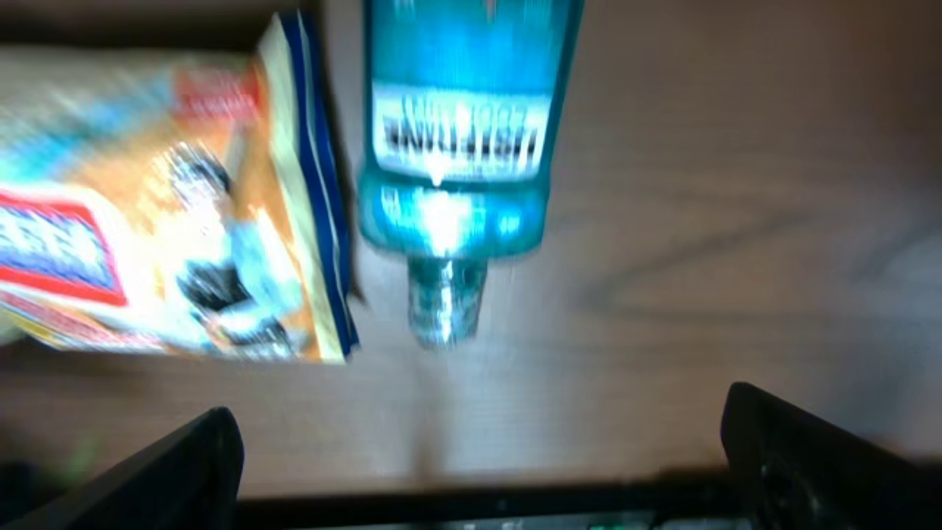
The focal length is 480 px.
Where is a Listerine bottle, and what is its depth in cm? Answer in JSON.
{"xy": [468, 58], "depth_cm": 13.5}
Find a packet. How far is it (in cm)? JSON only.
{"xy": [174, 248], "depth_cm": 15.6}
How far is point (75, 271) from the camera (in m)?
0.16
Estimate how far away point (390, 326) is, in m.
0.24
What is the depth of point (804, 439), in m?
0.07
